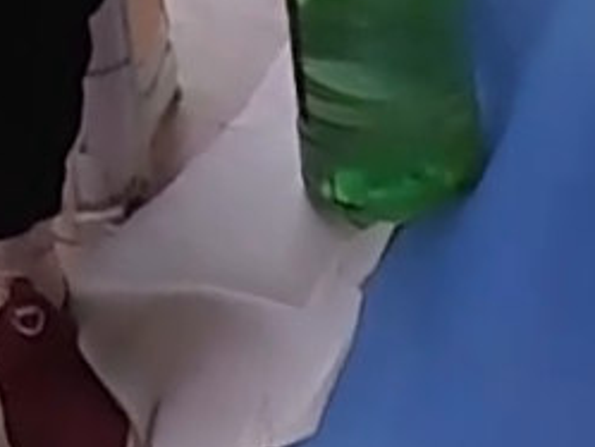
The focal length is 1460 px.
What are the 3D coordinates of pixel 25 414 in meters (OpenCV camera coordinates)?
(-0.192, 0.135, 1.029)

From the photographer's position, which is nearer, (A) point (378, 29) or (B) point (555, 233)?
(A) point (378, 29)

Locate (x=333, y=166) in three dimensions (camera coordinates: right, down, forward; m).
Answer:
(0.032, -0.052, 1.319)

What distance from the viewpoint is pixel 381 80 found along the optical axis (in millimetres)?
1269

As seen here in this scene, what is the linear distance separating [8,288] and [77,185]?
0.27 m

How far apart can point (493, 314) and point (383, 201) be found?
0.18 metres

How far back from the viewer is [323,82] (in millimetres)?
1275

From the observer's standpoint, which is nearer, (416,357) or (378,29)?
(378,29)

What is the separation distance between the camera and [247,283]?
1.25 metres

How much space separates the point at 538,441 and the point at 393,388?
164 mm

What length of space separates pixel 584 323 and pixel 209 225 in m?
0.40

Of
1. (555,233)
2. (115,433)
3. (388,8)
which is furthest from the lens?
(555,233)

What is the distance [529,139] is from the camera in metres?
1.31

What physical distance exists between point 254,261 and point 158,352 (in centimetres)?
18.6

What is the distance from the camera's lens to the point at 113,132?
4.249 feet

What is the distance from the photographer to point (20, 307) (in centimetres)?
104.4

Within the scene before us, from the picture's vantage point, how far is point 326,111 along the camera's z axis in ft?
4.22

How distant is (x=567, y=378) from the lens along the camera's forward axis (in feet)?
4.85

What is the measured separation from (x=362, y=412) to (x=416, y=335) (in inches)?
4.04

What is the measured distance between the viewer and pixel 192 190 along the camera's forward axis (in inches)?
51.53

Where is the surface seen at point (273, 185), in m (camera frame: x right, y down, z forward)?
(-0.022, -0.035, 1.353)

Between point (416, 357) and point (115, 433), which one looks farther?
point (416, 357)

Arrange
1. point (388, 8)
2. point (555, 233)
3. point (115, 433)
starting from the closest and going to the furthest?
point (115, 433), point (388, 8), point (555, 233)
